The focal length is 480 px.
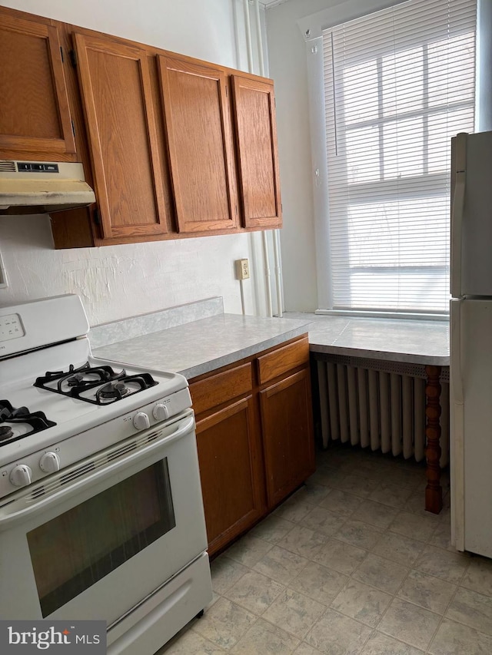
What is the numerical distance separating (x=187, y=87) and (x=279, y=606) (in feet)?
7.08

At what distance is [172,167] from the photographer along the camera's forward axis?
2.06 m

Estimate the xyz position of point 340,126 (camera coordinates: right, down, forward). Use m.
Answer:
(0.55, -1.19, 2.83)

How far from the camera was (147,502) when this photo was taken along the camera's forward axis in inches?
60.4

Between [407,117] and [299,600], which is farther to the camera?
[407,117]

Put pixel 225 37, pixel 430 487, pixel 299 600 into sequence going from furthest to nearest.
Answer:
pixel 225 37 → pixel 430 487 → pixel 299 600

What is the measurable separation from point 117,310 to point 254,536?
4.03 ft

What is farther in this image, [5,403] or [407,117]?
[407,117]

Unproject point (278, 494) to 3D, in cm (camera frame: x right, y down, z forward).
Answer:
(16, 79, 229)

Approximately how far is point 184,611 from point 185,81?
211 centimetres

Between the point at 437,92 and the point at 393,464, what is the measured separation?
202 cm

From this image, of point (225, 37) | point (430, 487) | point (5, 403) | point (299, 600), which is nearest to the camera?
point (5, 403)

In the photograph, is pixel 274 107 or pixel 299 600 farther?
pixel 274 107

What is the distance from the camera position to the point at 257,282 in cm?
306

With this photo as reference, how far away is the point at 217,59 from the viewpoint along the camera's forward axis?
2.66 m

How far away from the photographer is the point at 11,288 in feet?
6.15

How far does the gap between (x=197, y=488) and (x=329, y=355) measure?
3.76ft

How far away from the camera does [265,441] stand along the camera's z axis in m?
2.17

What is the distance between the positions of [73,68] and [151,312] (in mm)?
1102

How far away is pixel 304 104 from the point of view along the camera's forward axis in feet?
9.62

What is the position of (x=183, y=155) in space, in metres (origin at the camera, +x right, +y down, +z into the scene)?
(-0.28, -0.76, 2.12)

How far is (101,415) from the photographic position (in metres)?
1.37

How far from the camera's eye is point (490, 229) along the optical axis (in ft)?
5.42
